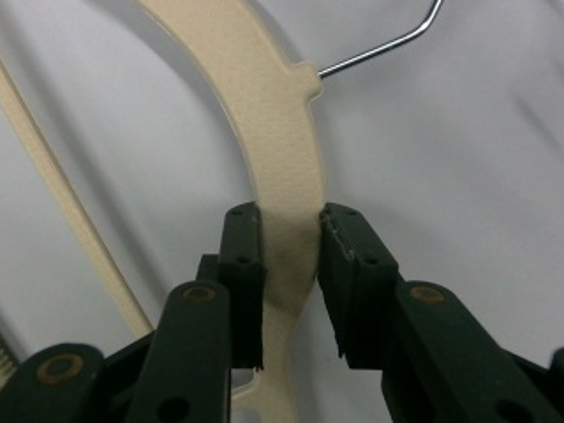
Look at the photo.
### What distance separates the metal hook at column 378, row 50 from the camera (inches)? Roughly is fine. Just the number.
4

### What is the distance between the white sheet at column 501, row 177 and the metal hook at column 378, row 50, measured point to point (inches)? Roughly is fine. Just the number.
2

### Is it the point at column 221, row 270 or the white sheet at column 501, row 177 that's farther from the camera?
white sheet at column 501, row 177

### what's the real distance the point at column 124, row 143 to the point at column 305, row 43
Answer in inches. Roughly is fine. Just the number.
2

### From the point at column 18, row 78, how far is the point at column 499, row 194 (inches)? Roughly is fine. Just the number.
6

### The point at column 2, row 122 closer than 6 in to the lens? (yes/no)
yes

